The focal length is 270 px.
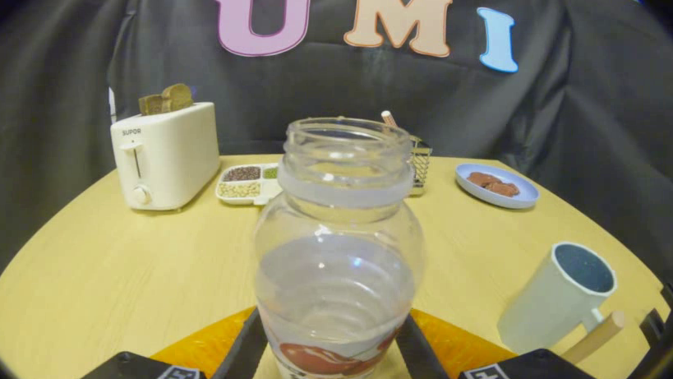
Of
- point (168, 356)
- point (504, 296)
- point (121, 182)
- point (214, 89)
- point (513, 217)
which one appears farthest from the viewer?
point (214, 89)

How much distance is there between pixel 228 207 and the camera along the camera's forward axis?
1.292 ft

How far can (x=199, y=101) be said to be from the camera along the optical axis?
665 mm

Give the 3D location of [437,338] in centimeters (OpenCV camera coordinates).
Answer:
(4.5, 7.5, 9.6)

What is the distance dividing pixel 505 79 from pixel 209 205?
3.244 ft

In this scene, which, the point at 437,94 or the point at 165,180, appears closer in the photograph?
the point at 165,180

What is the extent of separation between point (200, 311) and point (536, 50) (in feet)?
4.181

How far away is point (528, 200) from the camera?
42.7 centimetres

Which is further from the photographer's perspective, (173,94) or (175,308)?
(173,94)

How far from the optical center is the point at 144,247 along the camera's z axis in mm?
278

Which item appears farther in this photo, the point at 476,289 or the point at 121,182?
the point at 121,182

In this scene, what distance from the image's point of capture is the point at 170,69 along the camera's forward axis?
599mm

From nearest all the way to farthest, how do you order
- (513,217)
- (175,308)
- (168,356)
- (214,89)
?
(168,356) < (175,308) < (513,217) < (214,89)

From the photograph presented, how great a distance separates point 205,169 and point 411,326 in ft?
1.446

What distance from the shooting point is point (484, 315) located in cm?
20.2

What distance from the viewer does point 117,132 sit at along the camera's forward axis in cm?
28.3

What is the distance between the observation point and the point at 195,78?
0.631 m

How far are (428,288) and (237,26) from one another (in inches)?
31.93

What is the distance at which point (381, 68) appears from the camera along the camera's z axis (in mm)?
695

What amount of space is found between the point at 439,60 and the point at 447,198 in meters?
0.536

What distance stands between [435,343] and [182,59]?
0.863 metres

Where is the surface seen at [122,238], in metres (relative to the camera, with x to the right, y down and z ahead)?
(-0.307, 0.071, 0.288)

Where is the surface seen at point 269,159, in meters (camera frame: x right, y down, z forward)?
(-0.153, -0.079, 0.598)
